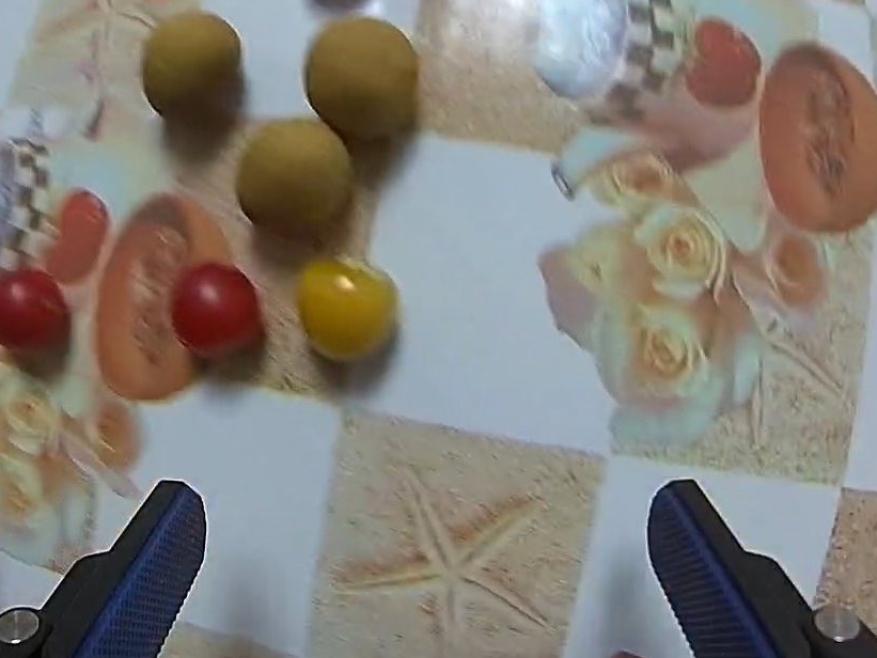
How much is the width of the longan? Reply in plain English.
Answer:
The longan has a width of 2.6 centimetres.
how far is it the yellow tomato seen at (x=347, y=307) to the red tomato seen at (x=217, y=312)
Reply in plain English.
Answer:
The yellow tomato seen at (x=347, y=307) and the red tomato seen at (x=217, y=312) are 3.0 centimetres apart.
